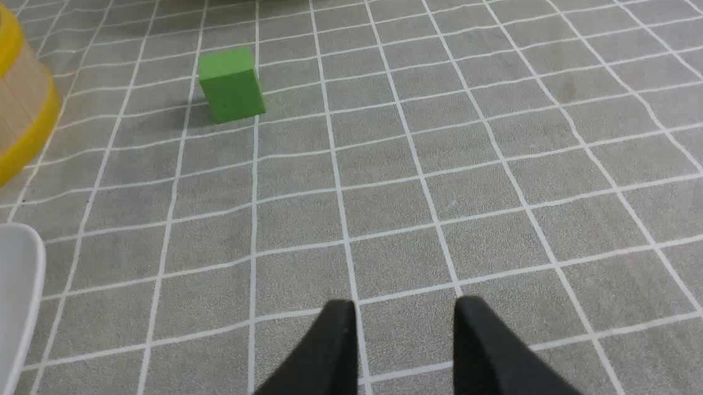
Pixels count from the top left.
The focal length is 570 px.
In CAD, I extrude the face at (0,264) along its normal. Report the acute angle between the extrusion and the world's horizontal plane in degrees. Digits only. 55
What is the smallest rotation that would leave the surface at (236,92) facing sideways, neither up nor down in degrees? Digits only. 1
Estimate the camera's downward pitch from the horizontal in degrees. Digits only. 43
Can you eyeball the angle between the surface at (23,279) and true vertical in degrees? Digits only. 52
